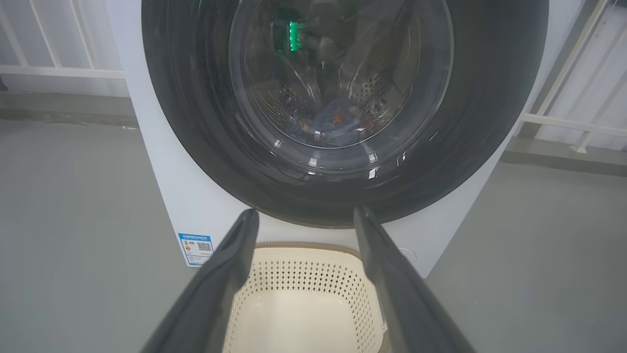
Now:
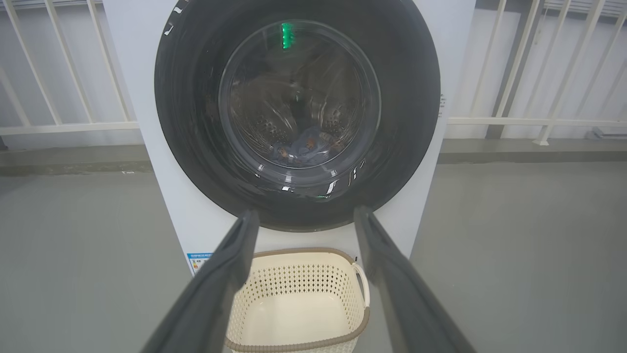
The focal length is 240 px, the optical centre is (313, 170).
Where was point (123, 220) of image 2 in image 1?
[117, 181]
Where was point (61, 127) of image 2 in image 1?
[60, 70]
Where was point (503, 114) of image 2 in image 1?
[545, 113]
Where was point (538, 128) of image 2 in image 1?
[578, 133]
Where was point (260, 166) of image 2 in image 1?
[277, 142]
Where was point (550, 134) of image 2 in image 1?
[590, 141]
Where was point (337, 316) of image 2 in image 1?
[344, 322]
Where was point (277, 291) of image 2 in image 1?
[278, 286]
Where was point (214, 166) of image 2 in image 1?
[217, 137]
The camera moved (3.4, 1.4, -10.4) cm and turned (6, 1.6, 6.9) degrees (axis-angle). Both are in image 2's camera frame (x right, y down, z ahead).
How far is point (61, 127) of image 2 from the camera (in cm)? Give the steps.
Same point in image 1: (60, 70)
Lens distortion: too large to triangulate
Depth ≈ 106.8 cm
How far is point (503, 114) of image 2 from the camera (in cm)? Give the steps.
Same point in image 1: (545, 113)
Lens distortion: too large to triangulate
Depth ≈ 149.1 cm
